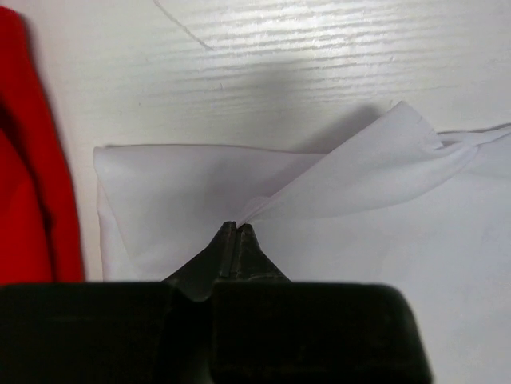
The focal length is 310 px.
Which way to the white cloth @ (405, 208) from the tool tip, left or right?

Right.

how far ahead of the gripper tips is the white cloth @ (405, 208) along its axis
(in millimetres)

Roughly 17 millimetres.

